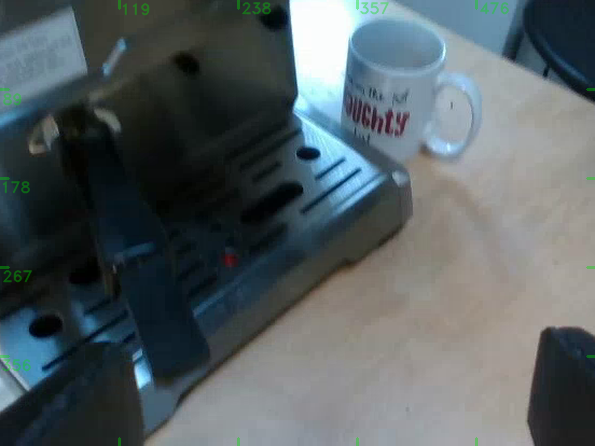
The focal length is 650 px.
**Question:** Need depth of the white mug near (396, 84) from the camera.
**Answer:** Looks like 515 millimeters.

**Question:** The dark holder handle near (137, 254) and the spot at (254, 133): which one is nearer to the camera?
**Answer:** It looks like the dark holder handle near (137, 254) is nearer.

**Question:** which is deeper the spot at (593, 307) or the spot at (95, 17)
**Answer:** Farther: the spot at (593, 307)

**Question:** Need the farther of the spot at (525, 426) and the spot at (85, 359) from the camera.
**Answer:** My answer is the spot at (525, 426).

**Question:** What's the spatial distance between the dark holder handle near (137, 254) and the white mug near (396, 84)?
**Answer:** My estimate is 328 millimeters.

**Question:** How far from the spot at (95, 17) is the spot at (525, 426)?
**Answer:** Approximately 343 millimeters.

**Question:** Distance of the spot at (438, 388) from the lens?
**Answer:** Maybe 428 millimeters.

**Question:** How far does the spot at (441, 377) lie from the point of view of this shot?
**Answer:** About 433 millimeters.

